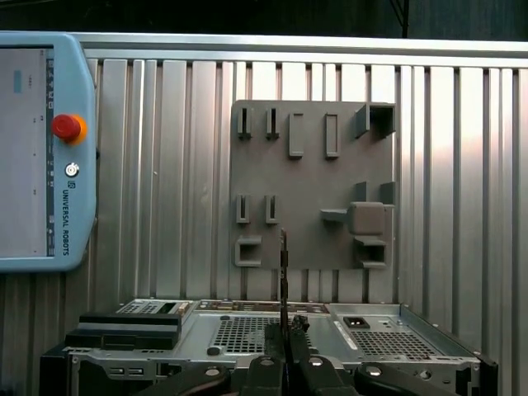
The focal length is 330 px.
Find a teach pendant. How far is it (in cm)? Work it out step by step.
Pixel: (41, 148)
Opposite edges: (48, 33), (48, 271)
Span in pixels = 271 - 33 = 238 px
Physical span ~ 28.8 cm
Depth = focal length * physical span / span in pixels = 330 * 28.8 / 238 = 39.9 cm
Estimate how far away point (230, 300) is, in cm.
40.8
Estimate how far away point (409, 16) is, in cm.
123.6
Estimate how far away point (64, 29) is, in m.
1.218
